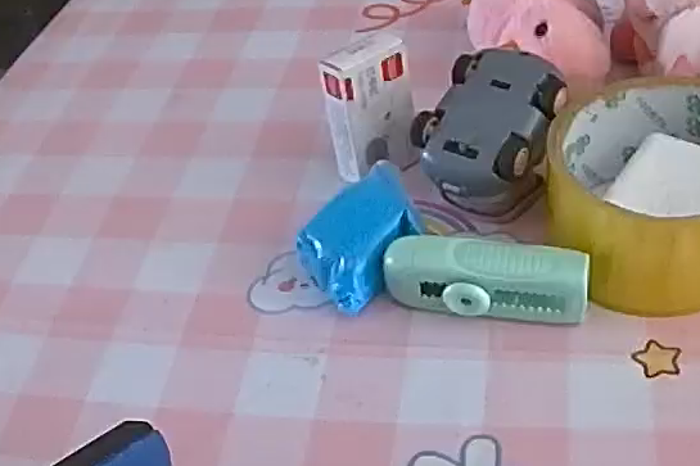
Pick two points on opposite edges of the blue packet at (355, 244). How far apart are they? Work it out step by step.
True size ≈ 4.6 cm
Edge pixels: (314, 286), (407, 193)
Size in pixels = √((407 - 314)² + (286 - 193)²) = 132 px
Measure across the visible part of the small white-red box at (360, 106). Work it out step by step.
True size ≈ 3.4 cm
Edge pixels: (323, 113), (412, 98)
Size in pixels = √((412 - 323)² + (113 - 98)²) = 90 px
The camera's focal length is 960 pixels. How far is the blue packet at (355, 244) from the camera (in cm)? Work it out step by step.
Distance from the camera = focal length × true size / size in pixels = 960 × 4.6 / 132 = 33.5 cm
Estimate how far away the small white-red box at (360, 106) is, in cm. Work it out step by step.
Distance from the camera = focal length × true size / size in pixels = 960 × 3.4 / 90 = 36.3 cm
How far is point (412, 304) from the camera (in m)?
0.323
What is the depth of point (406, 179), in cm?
37.9
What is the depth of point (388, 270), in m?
0.317
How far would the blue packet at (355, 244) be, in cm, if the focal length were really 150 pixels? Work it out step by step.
Distance from the camera = focal length × true size / size in pixels = 150 × 4.6 / 132 = 5.2 cm
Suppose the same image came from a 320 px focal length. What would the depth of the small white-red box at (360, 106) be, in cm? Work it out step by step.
Distance from the camera = focal length × true size / size in pixels = 320 × 3.4 / 90 = 12.1 cm
